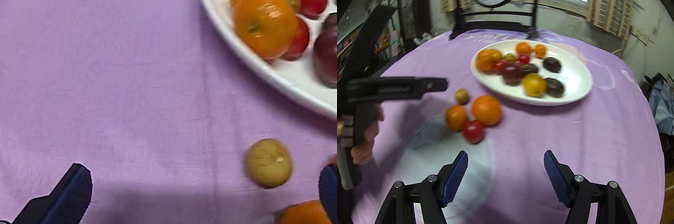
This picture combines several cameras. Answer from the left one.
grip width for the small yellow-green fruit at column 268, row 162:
1.0 inches.
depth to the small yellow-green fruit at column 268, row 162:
6.0 inches.
